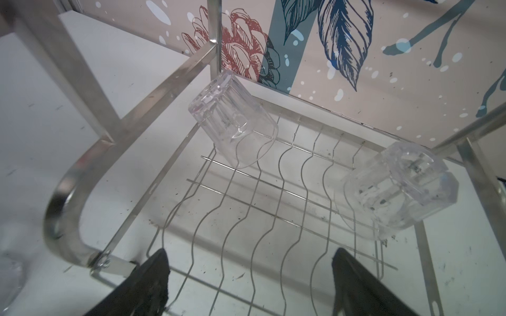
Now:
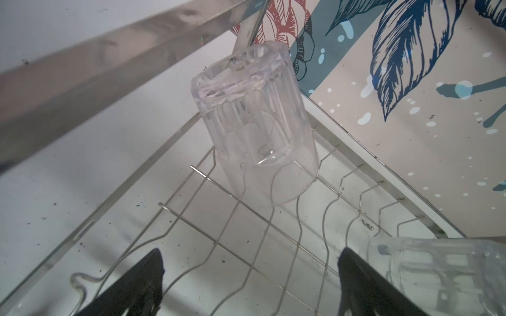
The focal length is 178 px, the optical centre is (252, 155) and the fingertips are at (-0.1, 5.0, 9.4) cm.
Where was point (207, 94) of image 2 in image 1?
[196, 109]
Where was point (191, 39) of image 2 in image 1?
[182, 83]
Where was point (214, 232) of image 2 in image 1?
[222, 189]
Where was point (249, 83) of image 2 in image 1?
[215, 94]
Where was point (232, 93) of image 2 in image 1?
[208, 104]
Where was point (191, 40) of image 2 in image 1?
[182, 84]
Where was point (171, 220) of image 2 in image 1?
[195, 186]
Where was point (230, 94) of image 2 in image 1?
[208, 105]
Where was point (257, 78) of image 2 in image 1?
[218, 91]
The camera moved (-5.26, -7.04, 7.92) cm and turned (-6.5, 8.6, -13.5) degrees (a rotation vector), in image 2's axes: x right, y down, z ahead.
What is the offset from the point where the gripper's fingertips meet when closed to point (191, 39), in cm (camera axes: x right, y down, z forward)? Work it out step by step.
In image 1: (182, 83)
Lens distortion: small, but non-square pixels can throw off triangulation
Estimated depth ≈ 7.8 cm
Right of the camera ≈ -2.7 cm
Down from the camera ≈ -4.8 cm
From the fingertips = (right, down, depth) − fingertips = (-2.7, -4.8, 7.8) − (-0.1, 5.0, 9.4) = (-2.6, -9.8, -1.6) cm
Would the fingertips close on that exact spot? no
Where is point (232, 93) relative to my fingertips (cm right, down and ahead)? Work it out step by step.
In image 1: (208, 104)
Lens distortion: small, but non-square pixels can throw off triangulation
Estimated depth ≈ 9.6 cm
Right of the camera ≈ -1.1 cm
Down from the camera ≈ -3.1 cm
From the fingertips = (right, down, depth) − fingertips = (-1.1, -3.1, 9.6) − (-0.1, 5.0, 9.4) = (-1.0, -8.1, 0.2) cm
Would the fingertips close on that exact spot? no
